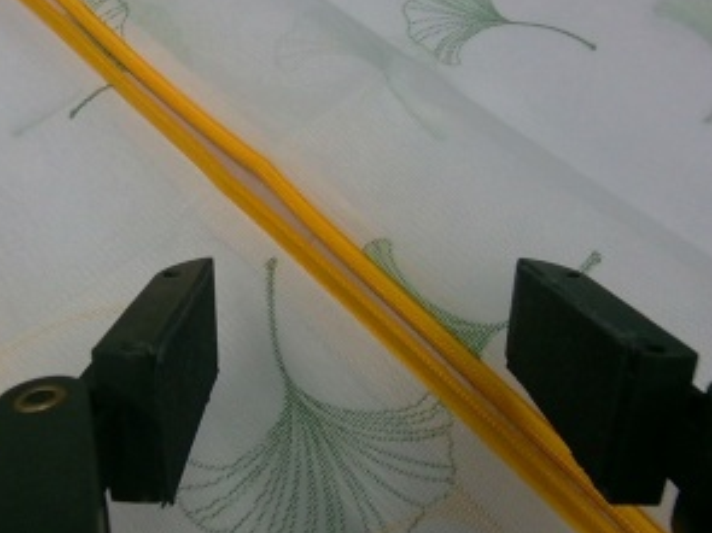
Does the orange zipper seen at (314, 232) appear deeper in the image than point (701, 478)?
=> Yes.
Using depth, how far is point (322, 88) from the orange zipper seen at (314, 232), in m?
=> 0.053 m.
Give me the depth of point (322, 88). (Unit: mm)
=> 160 mm.
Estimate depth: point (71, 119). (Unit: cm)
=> 14.8 cm.
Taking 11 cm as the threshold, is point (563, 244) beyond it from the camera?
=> Yes.
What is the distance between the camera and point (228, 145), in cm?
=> 14.7 cm.
